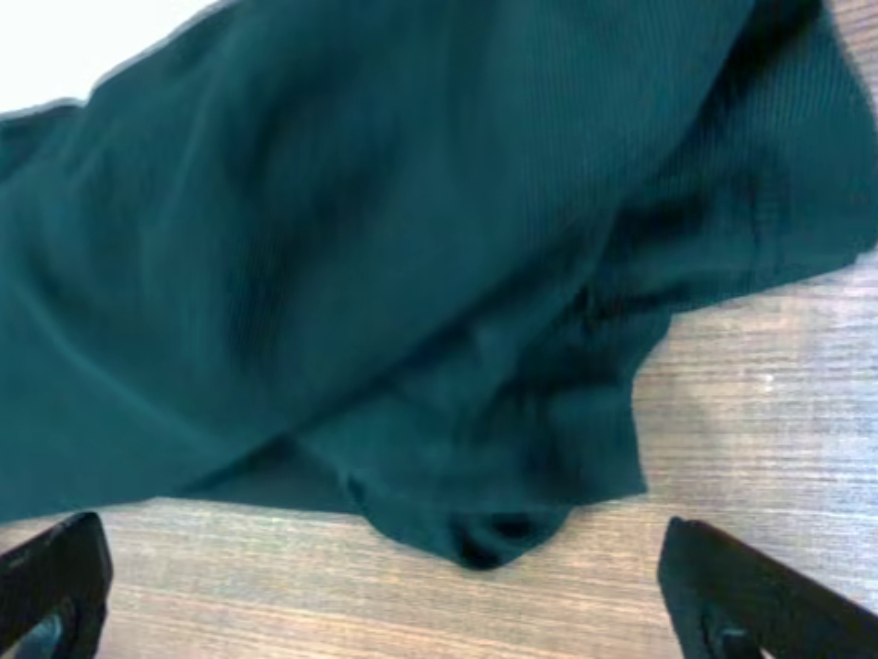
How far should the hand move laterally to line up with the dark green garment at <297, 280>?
2.3 cm to the left

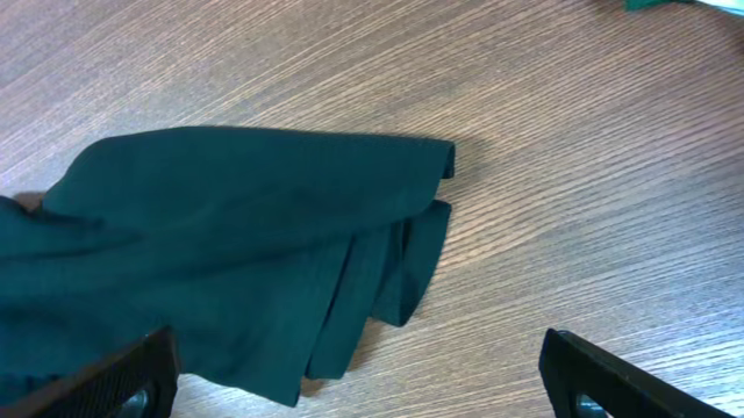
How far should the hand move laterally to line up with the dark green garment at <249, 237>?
7.7 cm to the left

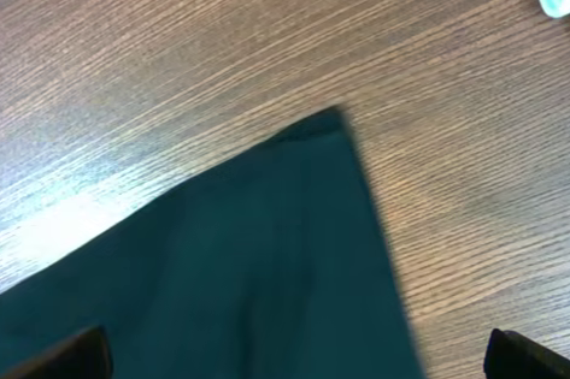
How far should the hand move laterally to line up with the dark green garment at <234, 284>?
4.4 cm to the left

